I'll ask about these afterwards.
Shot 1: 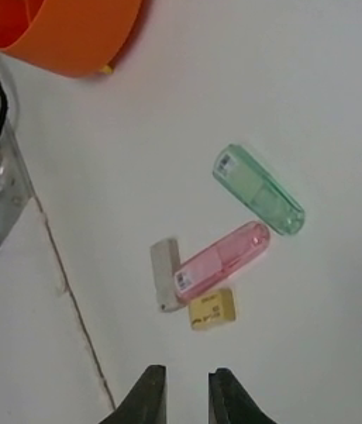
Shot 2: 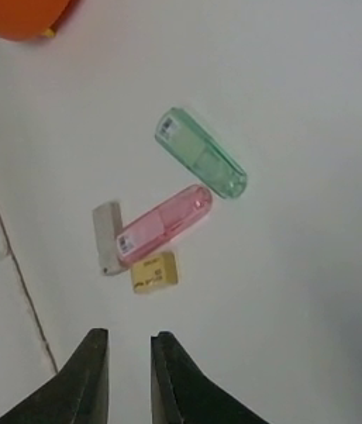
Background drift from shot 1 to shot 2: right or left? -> left
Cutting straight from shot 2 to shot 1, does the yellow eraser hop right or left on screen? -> right
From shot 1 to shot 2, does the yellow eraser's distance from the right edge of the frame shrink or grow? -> grow
